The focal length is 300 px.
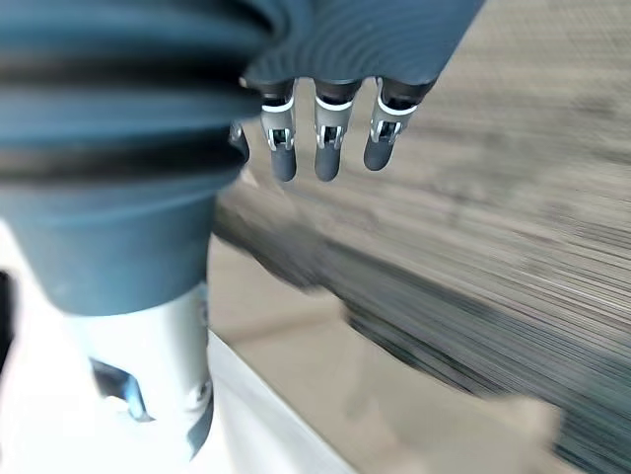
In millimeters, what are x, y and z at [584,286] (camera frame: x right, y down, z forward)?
(453, 62, 484)

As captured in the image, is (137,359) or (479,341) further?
(479,341)

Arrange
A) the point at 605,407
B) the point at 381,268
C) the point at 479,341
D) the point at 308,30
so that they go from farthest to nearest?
the point at 381,268
the point at 479,341
the point at 605,407
the point at 308,30

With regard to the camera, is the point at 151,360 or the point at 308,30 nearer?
the point at 308,30

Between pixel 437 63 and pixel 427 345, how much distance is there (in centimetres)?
71.1

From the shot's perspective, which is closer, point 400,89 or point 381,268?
point 400,89

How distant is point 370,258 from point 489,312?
12.02 inches

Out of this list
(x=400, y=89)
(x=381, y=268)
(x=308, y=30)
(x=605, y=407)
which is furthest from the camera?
(x=381, y=268)

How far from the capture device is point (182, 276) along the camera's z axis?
0.082 metres

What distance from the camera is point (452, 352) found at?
2.124 feet

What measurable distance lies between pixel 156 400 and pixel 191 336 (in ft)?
0.075

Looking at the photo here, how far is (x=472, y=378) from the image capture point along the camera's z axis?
61.7cm

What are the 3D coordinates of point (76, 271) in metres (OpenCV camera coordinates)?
(-0.051, 0.005, 0.066)

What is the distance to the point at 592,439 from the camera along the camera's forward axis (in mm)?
470

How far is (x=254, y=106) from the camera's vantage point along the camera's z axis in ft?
0.213

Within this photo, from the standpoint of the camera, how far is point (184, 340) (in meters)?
0.095

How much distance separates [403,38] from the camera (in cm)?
6.9

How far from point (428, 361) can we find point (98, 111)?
2.525 feet

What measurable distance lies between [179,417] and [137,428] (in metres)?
0.013

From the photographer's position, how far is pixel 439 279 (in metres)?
0.664

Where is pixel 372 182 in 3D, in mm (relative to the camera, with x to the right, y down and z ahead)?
(171, -176, 787)

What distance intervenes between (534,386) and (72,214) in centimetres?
70.5

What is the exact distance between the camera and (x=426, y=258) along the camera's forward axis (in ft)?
2.245
